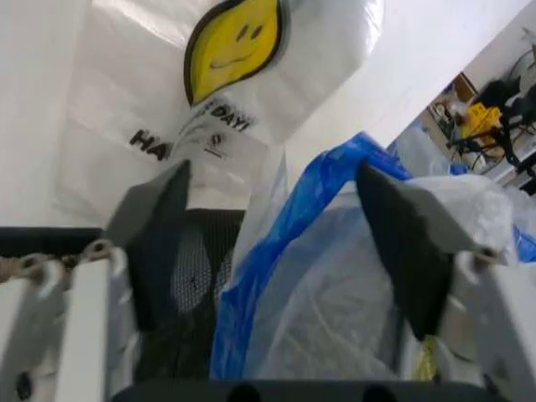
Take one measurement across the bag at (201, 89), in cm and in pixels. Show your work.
Real size ≈ 29.0 cm
Opposite edges: (70, 89), (334, 89)
Size in pixels = 334 − 70 = 264 px
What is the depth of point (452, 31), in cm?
49.6
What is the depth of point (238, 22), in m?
0.26
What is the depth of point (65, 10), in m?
0.26
